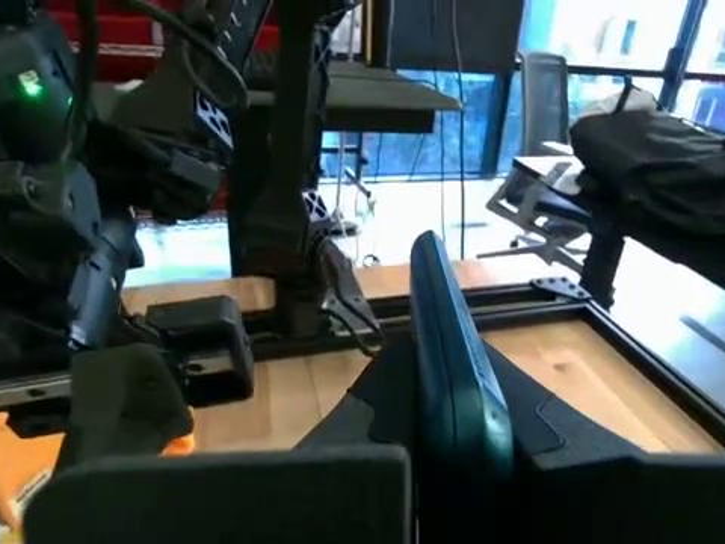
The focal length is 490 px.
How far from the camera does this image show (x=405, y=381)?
0.080m

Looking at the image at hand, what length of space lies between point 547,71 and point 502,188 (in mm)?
555

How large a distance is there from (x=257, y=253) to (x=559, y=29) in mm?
3746

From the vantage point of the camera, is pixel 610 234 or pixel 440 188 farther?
pixel 440 188

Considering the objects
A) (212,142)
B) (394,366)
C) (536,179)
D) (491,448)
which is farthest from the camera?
(536,179)

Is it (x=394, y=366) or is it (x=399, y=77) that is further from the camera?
(x=399, y=77)

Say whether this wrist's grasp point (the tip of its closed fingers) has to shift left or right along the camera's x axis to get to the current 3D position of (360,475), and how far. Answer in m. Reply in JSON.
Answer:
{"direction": "left", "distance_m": 0.019}

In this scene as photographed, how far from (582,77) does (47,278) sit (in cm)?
408.6

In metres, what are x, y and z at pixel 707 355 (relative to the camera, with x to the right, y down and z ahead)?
(1.430, 0.348, 1.914)

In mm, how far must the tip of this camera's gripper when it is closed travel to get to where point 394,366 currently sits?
25

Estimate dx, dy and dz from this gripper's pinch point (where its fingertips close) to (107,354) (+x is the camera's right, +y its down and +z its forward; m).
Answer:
(-0.111, 0.012, 0.078)

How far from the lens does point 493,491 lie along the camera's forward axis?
6.1cm

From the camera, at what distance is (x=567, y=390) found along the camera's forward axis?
509mm

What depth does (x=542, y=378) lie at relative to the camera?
0.526m

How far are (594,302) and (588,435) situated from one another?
63.7 cm

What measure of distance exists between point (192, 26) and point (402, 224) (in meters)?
2.719

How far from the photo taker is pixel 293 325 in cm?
54.0

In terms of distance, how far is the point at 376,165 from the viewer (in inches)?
137.92

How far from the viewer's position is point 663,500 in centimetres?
3.5

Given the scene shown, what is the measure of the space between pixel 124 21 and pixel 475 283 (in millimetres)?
2171

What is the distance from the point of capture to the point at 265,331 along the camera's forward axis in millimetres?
568

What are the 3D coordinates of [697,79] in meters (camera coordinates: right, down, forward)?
(2.568, -1.479, 3.543)

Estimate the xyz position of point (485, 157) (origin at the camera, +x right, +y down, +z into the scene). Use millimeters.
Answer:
(933, -860, 3633)

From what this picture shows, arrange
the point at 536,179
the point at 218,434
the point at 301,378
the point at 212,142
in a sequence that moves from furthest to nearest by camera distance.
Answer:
the point at 536,179 → the point at 301,378 → the point at 218,434 → the point at 212,142

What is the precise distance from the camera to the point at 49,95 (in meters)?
0.223

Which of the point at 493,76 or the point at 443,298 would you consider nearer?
the point at 443,298

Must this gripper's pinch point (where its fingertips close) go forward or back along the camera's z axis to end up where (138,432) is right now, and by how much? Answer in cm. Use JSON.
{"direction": "forward", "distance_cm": 8.6}
